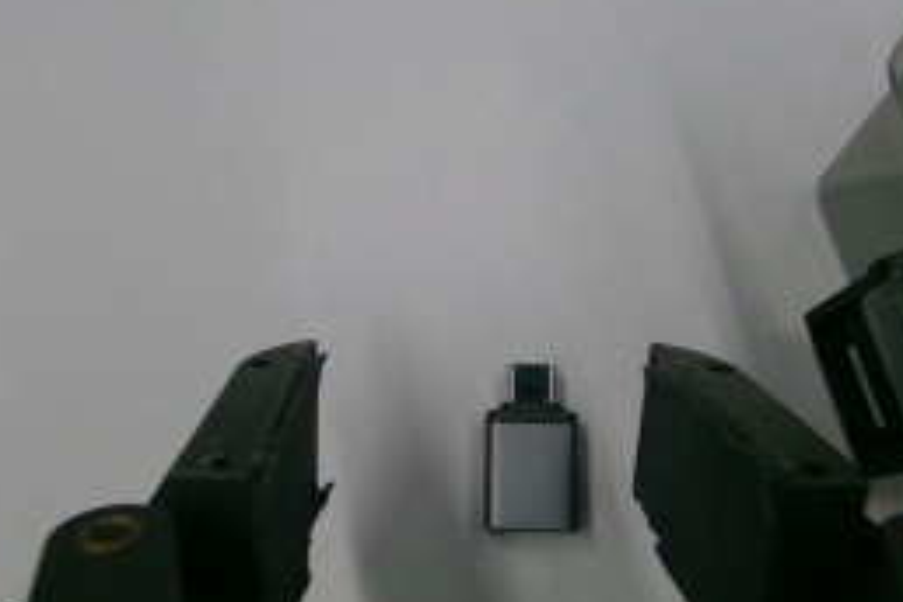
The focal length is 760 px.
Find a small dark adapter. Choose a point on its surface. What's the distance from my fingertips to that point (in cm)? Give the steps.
Where the fingertips would meet: pixel (465, 387), depth ~ 11.2 cm
Small dark adapter: pixel (533, 491), depth ~ 11.4 cm
Forward = object depth - fingertip depth = 11.4 - 11.2 = 0.2 cm
Right of the fingertips ~ 1.0 cm
Down from the fingertips ~ 1.6 cm
Total distance = sqrt(forward**2 + right**2 + down**2) = sqrt(0.2**2 + 1.0**2 + 1.6**2) = 1.9 cm
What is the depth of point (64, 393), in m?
0.133
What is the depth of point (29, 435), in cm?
13.2
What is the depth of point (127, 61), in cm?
15.4
